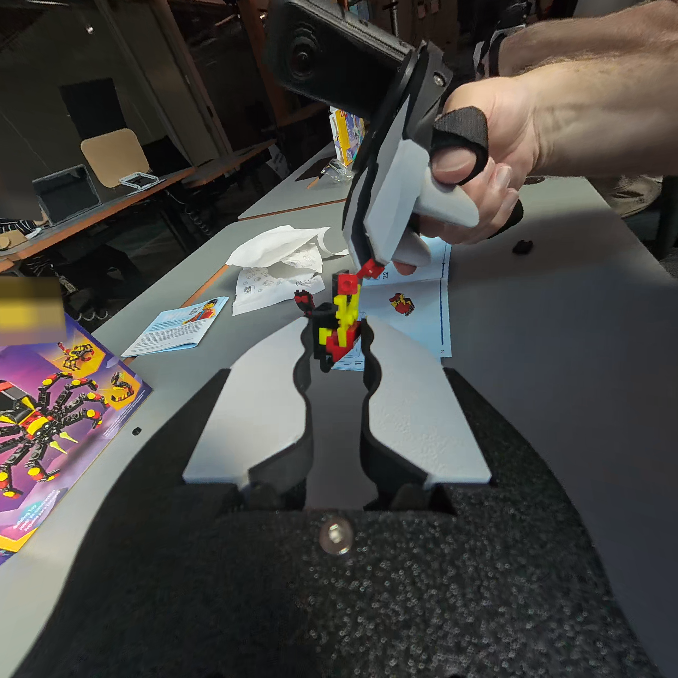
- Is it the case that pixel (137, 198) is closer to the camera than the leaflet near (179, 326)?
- Nope.
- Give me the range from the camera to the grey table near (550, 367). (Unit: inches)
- 8.5 in.
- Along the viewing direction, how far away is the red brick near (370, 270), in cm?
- 13.2 cm.
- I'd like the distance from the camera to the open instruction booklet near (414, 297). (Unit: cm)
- 28.5 cm.
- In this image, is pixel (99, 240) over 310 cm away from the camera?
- Nope.
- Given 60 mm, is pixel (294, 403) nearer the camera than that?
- Nope.
